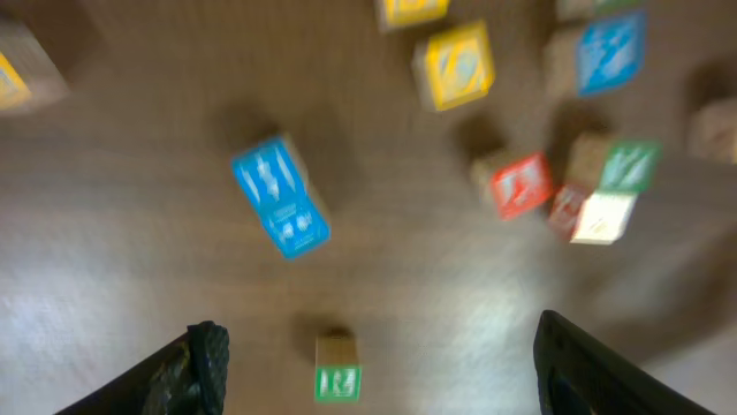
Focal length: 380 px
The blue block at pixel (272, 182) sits 0.191 metres from the camera.
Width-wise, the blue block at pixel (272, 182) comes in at 0.029 metres.
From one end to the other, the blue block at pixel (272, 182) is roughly 0.061 metres.
